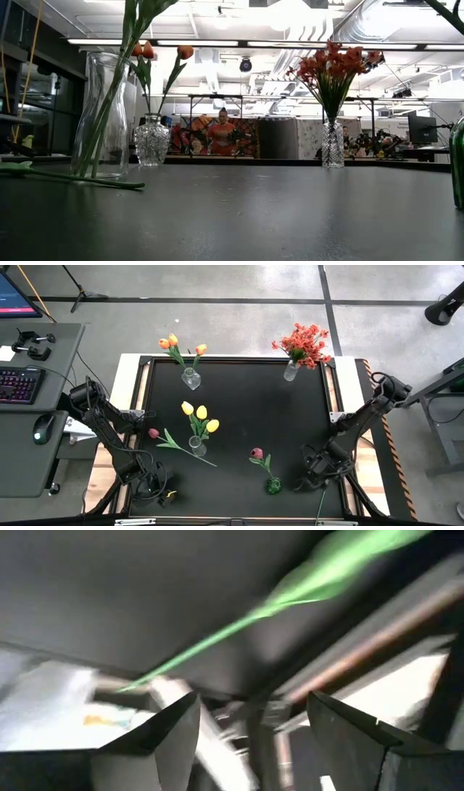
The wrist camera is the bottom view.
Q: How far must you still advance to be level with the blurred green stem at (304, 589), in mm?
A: 33 mm
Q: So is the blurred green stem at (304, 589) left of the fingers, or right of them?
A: Right
